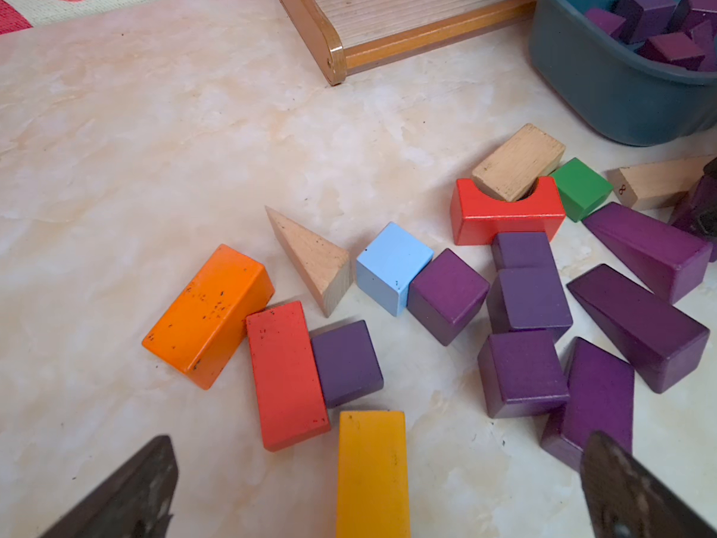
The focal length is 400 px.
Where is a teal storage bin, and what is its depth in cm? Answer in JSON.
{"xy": [644, 102], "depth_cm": 25.1}
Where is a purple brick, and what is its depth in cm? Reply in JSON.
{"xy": [660, 340], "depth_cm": 19.1}
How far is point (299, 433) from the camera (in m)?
0.176
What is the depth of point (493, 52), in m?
0.353
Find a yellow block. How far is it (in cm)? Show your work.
Position in the image: (374, 531)
Edges: (337, 500), (408, 500)
Size in the image = 408 - 337 = 71 px
True size ≈ 2.8 cm
Depth = focal length · true size / size in the image = 400 · 2.8 / 71 = 15.8 cm
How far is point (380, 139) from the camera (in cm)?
29.7
